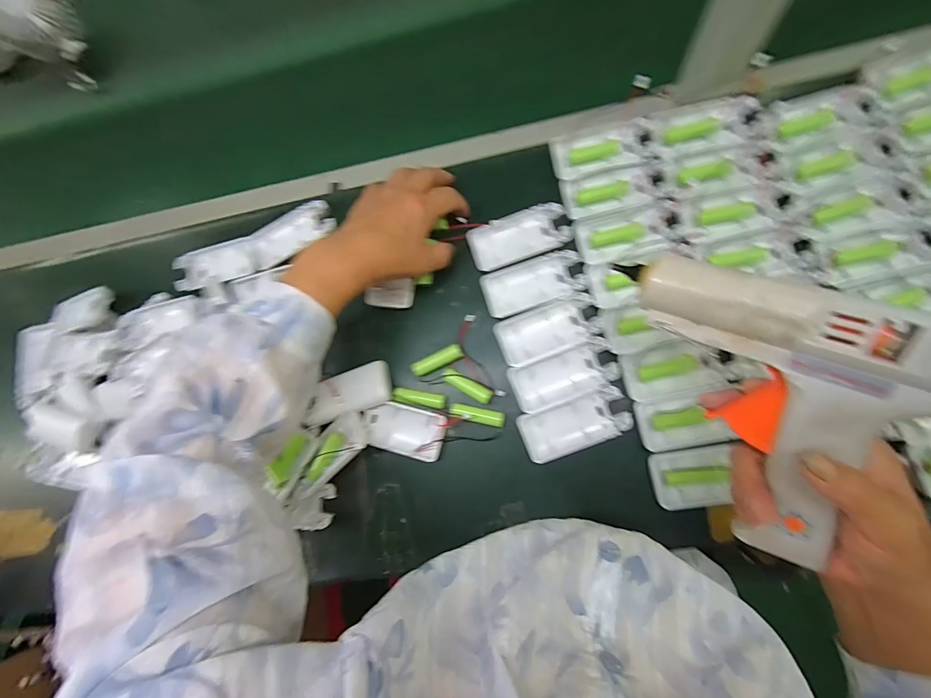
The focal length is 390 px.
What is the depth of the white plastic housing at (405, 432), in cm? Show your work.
Edge pixels: (364, 419), (444, 440)
Real size ≈ 8.1 cm
Size in pixels = √((444 - 364)² + (440 - 419)²) = 83 px
Depth = focal length · real size / size in pixels = 390 · 8.1 / 83 = 38.1 cm
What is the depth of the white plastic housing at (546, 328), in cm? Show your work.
Edge pixels: (499, 347), (596, 314)
Real size ≈ 9.9 cm
Size in pixels = √((596 - 499)² + (347 - 314)²) = 102 px
Depth = focal length · real size / size in pixels = 390 · 9.9 / 102 = 37.9 cm
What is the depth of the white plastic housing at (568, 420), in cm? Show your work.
Edge pixels: (522, 441), (627, 407)
Real size ≈ 10.2 cm
Size in pixels = √((627 - 522)² + (441 - 407)²) = 110 px
Depth = focal length · real size / size in pixels = 390 · 10.2 / 110 = 36.2 cm
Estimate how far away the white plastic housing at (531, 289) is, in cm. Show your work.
Edge pixels: (485, 300), (581, 267)
Real size ≈ 10.0 cm
Size in pixels = √((581 - 485)² + (300 - 267)²) = 102 px
Depth = focal length · real size / size in pixels = 390 · 10.0 / 102 = 38.2 cm
